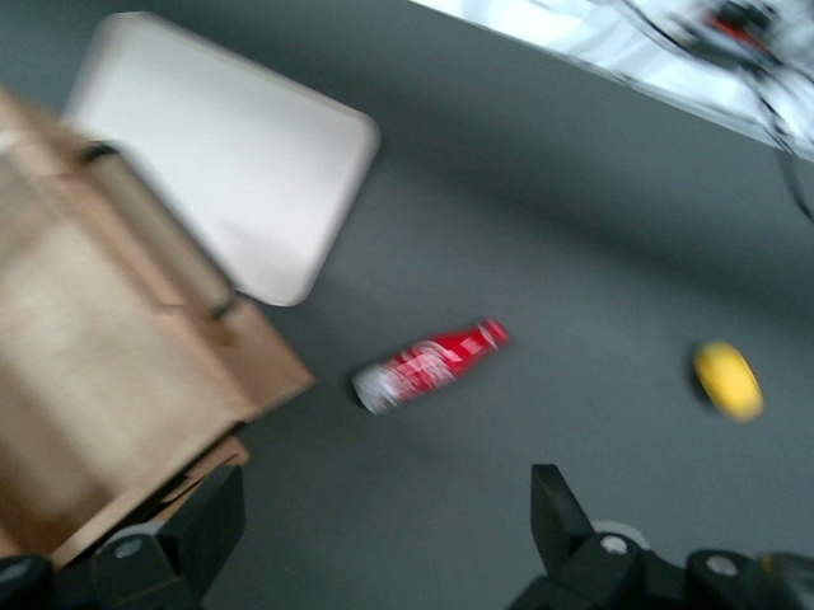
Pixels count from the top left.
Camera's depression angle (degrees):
87°
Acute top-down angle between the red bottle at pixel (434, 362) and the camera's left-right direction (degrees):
27°
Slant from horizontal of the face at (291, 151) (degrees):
1°
